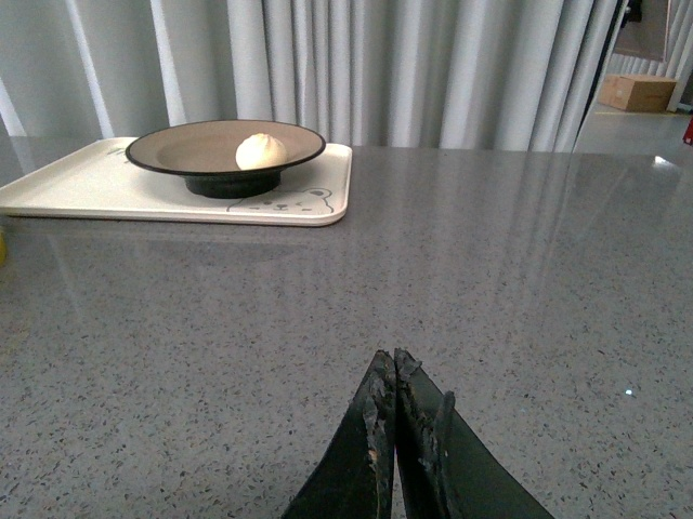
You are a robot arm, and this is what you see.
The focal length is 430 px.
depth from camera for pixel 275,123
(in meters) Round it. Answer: Its depth is about 0.59 m.
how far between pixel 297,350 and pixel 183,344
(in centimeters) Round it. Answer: It's about 7 cm.
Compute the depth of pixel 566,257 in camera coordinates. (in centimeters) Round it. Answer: That's 39 cm.
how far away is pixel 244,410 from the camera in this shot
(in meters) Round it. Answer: Roughly 0.23 m.
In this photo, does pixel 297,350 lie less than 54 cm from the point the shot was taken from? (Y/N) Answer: Y.
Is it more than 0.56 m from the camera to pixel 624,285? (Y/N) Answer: N.
